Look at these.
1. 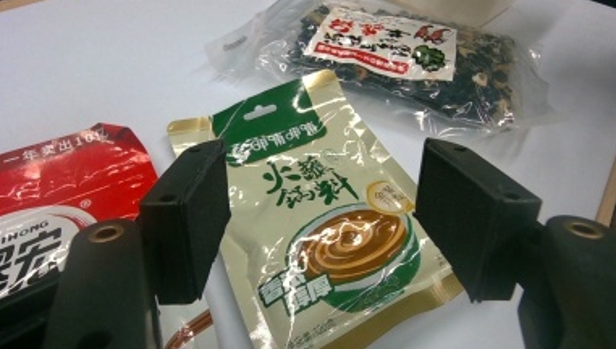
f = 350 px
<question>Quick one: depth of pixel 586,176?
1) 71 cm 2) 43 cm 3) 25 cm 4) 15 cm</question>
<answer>3</answer>
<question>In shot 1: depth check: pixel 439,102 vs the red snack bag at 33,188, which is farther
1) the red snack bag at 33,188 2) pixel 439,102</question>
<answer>2</answer>
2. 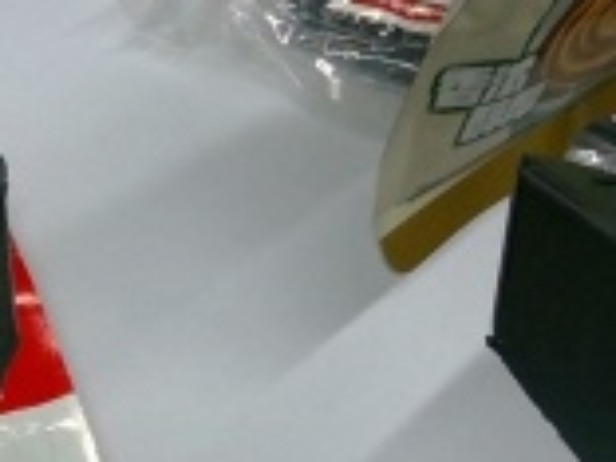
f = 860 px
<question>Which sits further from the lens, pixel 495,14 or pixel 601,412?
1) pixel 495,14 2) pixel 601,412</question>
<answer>1</answer>
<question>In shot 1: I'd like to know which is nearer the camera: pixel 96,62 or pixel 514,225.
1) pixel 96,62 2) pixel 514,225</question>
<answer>2</answer>
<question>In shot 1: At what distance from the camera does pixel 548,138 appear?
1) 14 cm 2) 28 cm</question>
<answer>2</answer>
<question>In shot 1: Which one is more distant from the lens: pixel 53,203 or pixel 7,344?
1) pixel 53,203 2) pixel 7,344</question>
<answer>1</answer>
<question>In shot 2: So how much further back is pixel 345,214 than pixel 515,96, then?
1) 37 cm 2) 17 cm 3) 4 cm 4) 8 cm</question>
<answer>4</answer>
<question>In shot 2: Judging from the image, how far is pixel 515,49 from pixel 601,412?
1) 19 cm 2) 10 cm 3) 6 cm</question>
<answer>2</answer>
